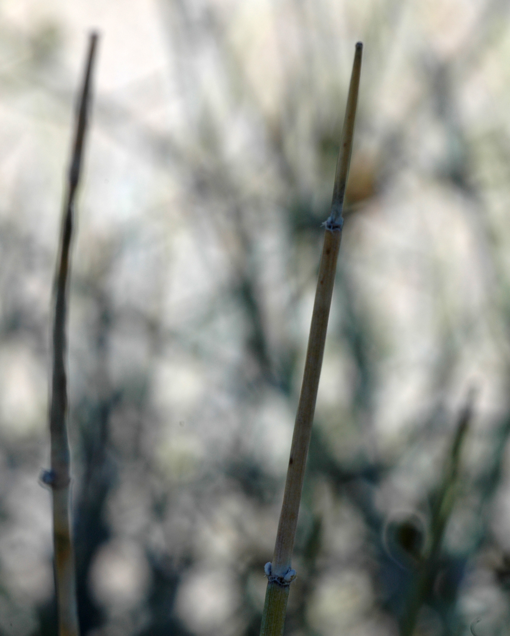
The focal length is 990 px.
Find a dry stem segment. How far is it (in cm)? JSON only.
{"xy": [307, 403], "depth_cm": 10.3}
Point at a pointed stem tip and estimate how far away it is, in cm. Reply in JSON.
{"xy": [346, 145], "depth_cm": 10.2}
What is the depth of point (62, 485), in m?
0.124
